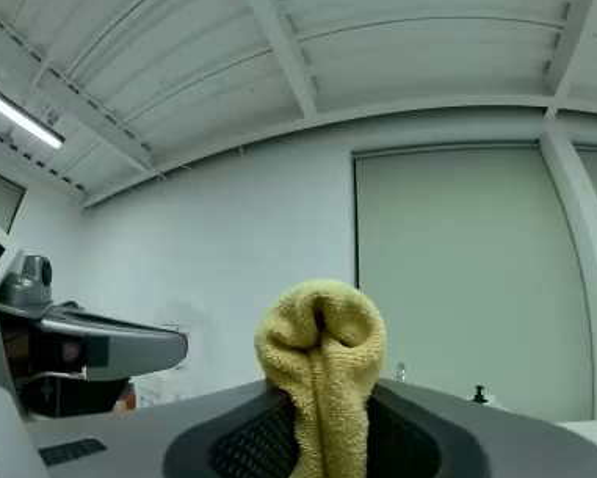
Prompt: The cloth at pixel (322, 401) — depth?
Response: Roughly 0.07 meters

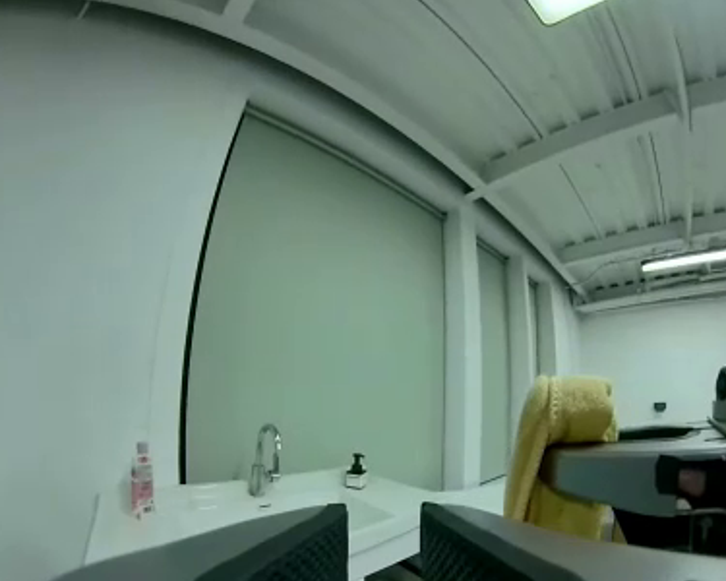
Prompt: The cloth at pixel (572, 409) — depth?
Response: Roughly 0.14 meters

